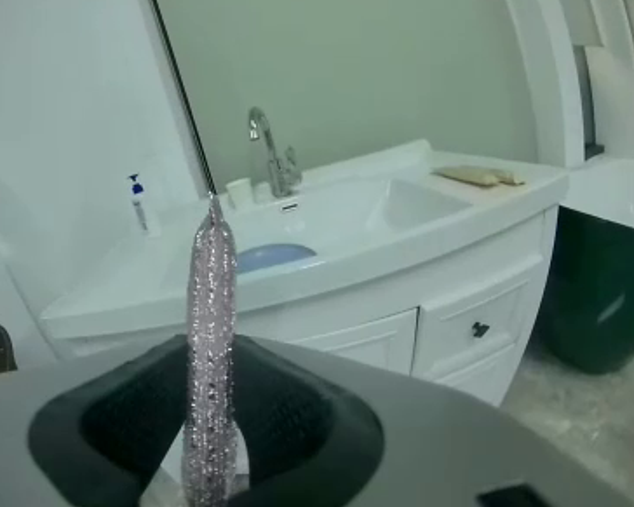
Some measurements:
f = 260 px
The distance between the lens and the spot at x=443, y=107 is 0.98 metres.
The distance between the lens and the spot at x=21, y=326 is 0.67 metres.
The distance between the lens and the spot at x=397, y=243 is 0.39 metres.
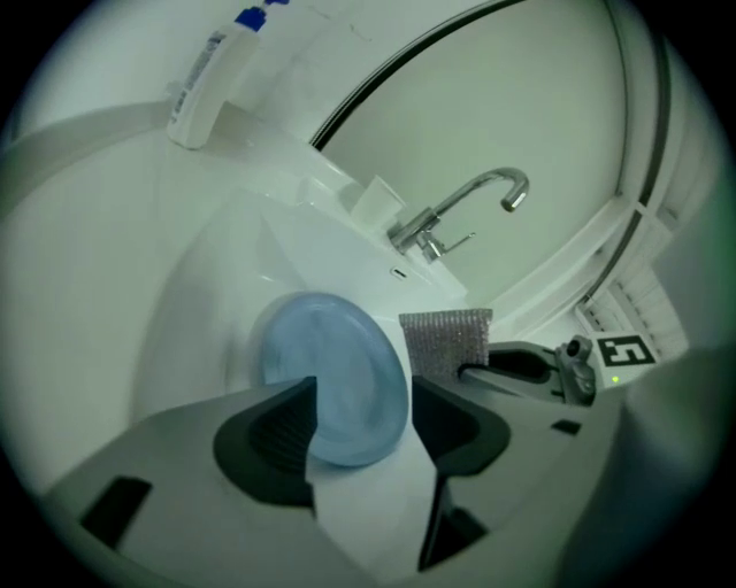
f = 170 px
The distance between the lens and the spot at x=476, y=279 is 0.92 metres.
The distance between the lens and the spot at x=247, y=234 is 0.18 metres.
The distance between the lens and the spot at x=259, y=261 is 0.22 metres.
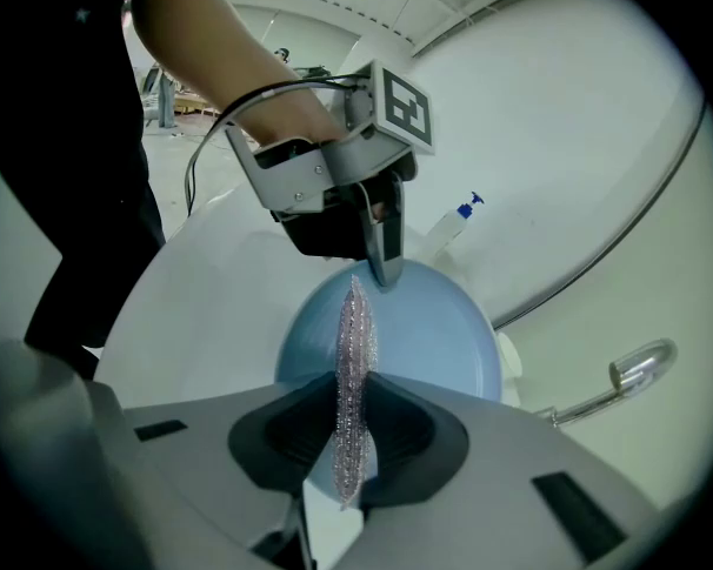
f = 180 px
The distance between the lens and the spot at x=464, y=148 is 0.48 metres.
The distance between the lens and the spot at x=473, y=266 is 0.38 metres.
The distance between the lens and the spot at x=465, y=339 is 0.18 metres.
